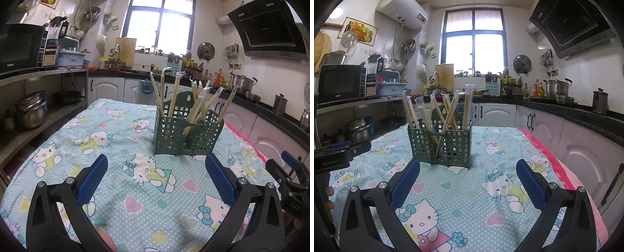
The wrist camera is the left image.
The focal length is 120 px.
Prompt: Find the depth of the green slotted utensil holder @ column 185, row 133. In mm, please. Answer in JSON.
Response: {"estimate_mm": 286}

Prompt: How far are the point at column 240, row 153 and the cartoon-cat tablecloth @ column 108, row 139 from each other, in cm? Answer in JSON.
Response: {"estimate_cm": 44.3}

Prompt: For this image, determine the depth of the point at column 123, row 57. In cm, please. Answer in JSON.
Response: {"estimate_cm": 149.4}

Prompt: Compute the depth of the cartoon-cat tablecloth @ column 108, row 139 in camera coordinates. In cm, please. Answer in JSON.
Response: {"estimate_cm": 32.3}

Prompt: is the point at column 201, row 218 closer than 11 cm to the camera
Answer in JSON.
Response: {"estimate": false}

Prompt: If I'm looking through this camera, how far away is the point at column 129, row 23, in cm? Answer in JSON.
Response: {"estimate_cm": 139.7}

